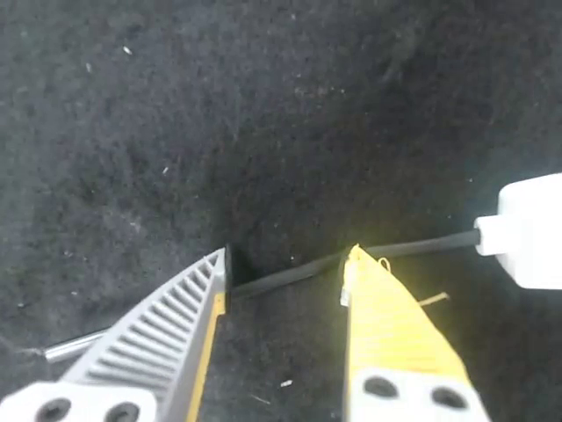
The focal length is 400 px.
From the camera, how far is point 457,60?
0.132 meters

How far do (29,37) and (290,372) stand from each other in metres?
0.147

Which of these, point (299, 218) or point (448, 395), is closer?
point (448, 395)

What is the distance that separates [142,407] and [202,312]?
0.108 ft

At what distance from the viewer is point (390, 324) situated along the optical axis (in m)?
0.094

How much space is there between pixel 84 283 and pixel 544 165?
16.7 centimetres

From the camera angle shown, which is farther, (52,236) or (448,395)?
(52,236)

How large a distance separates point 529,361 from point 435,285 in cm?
5.2

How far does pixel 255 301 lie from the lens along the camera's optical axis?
5.76 inches

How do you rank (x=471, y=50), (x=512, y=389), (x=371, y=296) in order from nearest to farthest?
(x=371, y=296)
(x=471, y=50)
(x=512, y=389)

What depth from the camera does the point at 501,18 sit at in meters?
0.130

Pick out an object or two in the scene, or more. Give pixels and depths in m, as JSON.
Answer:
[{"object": "socket", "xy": [531, 232], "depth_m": 0.113}]

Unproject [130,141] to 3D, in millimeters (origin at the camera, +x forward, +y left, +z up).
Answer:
(137, 48, 22)

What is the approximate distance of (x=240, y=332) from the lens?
148mm

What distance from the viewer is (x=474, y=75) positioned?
133 millimetres

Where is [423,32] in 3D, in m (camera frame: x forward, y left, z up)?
(0.131, -0.050, 0.056)

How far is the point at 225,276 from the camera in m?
0.118

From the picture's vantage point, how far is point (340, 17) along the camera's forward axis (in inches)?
5.12
